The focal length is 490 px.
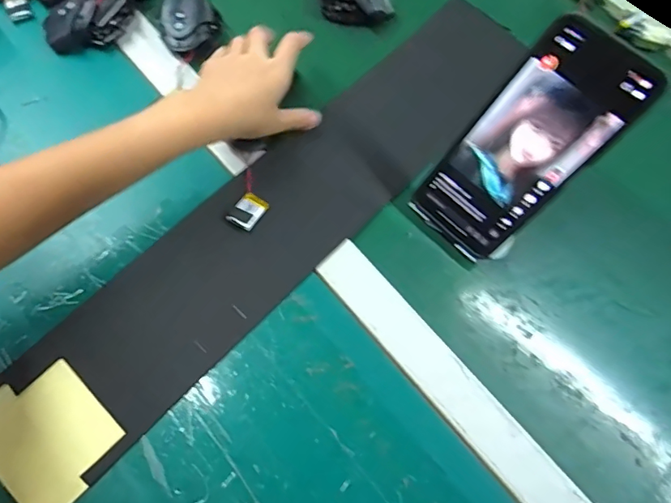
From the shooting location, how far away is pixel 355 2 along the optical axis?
0.501 m

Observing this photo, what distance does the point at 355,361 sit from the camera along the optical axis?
0.386m

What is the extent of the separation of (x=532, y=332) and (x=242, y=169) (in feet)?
0.915

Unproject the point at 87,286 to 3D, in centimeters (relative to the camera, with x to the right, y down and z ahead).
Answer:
(-20.0, 2.8, 38.1)

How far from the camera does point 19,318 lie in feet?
1.199

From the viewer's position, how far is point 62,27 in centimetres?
43.7

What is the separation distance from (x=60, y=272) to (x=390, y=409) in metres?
0.282

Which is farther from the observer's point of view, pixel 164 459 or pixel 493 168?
pixel 493 168

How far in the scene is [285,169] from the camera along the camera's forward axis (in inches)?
16.68

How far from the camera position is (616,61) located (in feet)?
1.087

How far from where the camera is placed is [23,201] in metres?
0.278

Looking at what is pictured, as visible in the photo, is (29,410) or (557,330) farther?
(557,330)

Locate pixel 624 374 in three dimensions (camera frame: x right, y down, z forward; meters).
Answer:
(0.226, 0.097, 0.416)

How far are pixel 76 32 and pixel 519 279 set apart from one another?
45.9 centimetres

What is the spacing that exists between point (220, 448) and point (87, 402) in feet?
0.341

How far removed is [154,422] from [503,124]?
0.337 meters

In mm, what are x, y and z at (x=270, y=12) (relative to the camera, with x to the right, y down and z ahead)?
(-76, -276, 567)

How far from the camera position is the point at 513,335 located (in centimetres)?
41.8

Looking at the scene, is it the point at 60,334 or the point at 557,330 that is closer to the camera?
the point at 60,334

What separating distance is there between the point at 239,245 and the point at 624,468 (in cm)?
33.3

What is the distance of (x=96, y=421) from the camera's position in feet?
1.129
